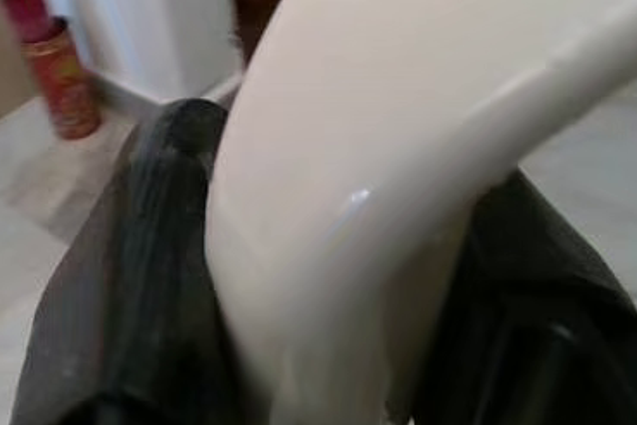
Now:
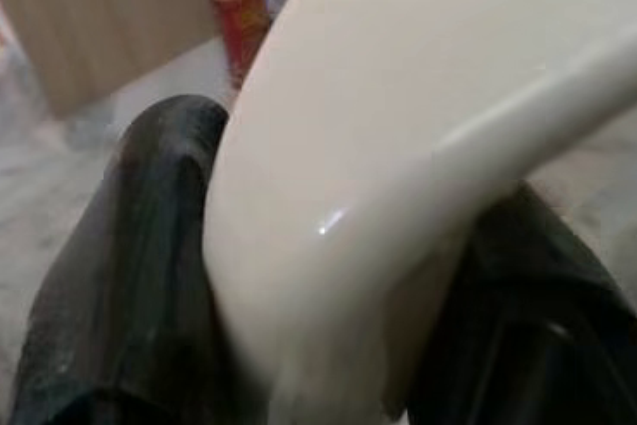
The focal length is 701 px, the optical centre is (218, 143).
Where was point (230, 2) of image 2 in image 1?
[46, 57]
